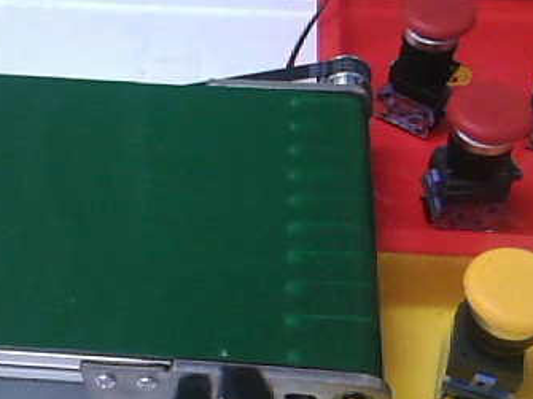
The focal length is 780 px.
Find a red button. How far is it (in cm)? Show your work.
Location: (438, 15)
Edges: (401, 14), (474, 14)
Size in the image = 474 − 401 = 73 px
Physical size ≈ 3.6 cm
Distance = focal length × physical size ÷ size in the image = 780 × 3.6 ÷ 73 = 38.5 cm
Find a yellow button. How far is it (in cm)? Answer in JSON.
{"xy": [516, 293], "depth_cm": 29.2}
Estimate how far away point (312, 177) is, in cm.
34.2
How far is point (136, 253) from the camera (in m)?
0.318
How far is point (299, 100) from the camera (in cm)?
37.1
